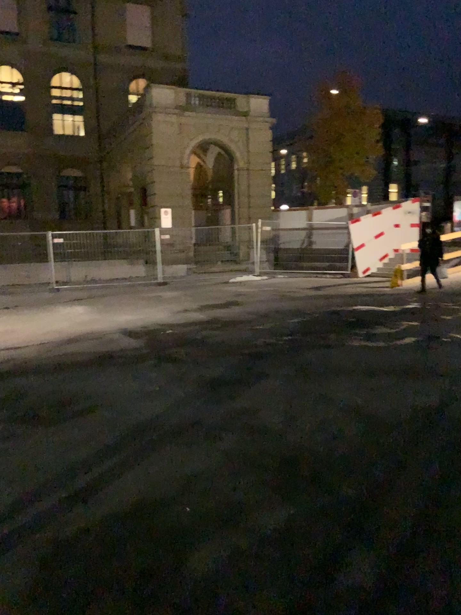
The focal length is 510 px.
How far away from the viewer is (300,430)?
3877 millimetres

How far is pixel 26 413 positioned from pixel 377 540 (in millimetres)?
3214

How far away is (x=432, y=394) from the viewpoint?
4.48m

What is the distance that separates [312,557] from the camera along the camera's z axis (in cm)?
234

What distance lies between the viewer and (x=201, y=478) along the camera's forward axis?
10.5 ft

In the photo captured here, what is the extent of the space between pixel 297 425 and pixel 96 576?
2037mm

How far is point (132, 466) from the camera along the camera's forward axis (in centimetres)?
340

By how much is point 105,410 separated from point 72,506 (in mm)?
1599

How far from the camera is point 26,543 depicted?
258 cm

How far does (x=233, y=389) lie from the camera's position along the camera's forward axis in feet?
16.2

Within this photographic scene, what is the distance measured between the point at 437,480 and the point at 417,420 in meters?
0.95

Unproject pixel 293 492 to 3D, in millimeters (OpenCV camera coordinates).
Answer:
(368, 1110, 2957)

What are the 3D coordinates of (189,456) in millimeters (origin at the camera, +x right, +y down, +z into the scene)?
(-274, 1071, 3514)

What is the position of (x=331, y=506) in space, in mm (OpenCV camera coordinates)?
(554, 1120, 2775)

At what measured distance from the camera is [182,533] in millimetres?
2602

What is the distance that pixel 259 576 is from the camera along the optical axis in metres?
2.26
